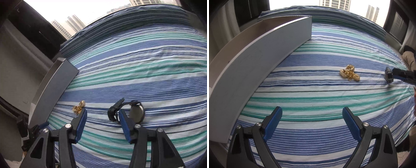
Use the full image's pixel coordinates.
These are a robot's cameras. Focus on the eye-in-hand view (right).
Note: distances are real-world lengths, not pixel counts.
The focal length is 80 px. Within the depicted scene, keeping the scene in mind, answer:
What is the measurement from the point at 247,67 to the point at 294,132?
15.3 centimetres

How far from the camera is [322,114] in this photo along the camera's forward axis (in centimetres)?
14.2

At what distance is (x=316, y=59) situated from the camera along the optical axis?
8.68 inches

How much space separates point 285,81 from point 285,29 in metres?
0.13

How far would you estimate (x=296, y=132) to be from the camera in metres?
0.12

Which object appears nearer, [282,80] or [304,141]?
[304,141]

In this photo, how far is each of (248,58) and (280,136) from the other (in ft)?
0.52

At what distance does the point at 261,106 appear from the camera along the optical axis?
143 millimetres

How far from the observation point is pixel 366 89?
0.17 metres

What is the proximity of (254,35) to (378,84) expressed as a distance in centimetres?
59.6

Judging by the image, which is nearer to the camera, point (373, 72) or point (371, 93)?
point (371, 93)

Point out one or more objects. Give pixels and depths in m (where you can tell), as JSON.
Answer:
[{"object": "black watch", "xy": [388, 76]}, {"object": "long grey tray", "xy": [260, 62], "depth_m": 0.143}, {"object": "striped bedspread", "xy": [312, 98], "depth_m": 0.160}]

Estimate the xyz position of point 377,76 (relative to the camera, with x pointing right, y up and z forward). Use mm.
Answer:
(220, 29, 199)

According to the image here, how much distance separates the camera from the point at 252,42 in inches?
4.11

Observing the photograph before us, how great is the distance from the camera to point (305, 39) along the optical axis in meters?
0.26

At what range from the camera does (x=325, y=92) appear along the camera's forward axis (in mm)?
167

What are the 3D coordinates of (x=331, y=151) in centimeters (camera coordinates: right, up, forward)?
(3.6, -11.8, 10.4)

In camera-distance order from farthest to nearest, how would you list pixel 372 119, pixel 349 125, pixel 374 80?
pixel 374 80 → pixel 372 119 → pixel 349 125
